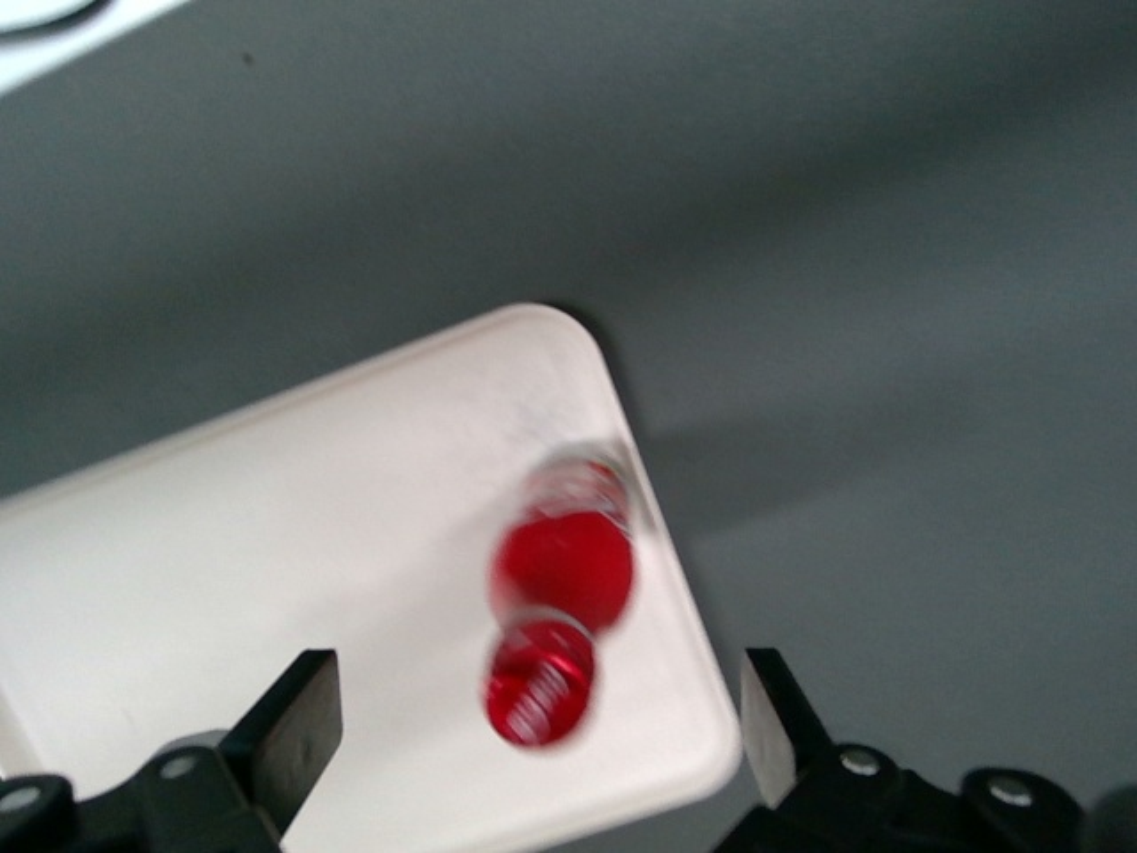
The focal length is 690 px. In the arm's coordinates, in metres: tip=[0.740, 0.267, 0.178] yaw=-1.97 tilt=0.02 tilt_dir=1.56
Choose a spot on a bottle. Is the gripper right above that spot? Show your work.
Bottle: at (562, 558)
Where the gripper would land: (550, 569)
Error right in the image ≈ 0.004 m
Error up in the image ≈ 0.002 m
Image right, in the arm's axes = (cos(yaw), sin(yaw)) = (cos(-1.97), sin(-1.97)) = (-0.389, -0.921)
Image up, in the arm's axes = (-sin(yaw), cos(yaw)) = (0.921, -0.389)
Move = error right × image right + error up × image up = 0.004 × (-0.389, -0.921) + 0.002 × (0.921, -0.389) = (0.000, -0.004) m
New position = tip + move = (0.740, 0.267) + (0.000, -0.004) = (0.740, 0.263) m
Distance to move = √(0.000² + (-0.004)²) = 0.004 m
Lined up (within 0.02 m)? 0.004 < 0.02, so yes
